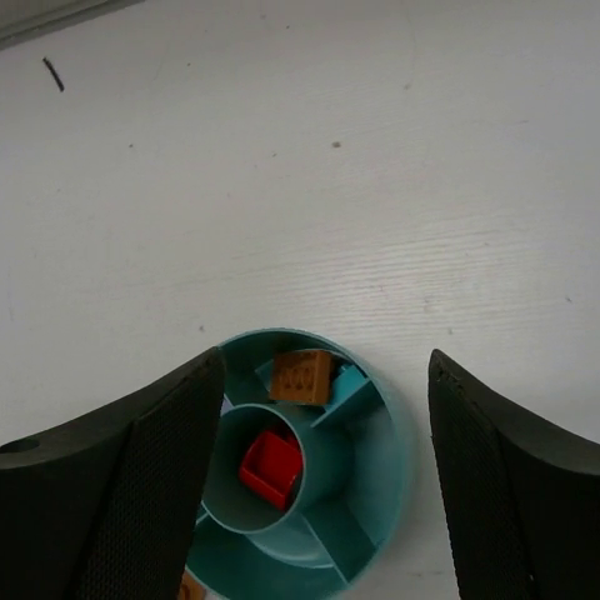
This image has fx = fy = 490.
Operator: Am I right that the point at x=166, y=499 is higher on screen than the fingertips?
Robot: No.
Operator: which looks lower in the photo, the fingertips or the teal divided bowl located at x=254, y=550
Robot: The teal divided bowl located at x=254, y=550 is lower in the photo.
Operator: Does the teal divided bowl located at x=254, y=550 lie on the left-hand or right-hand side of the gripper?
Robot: Easy: left.
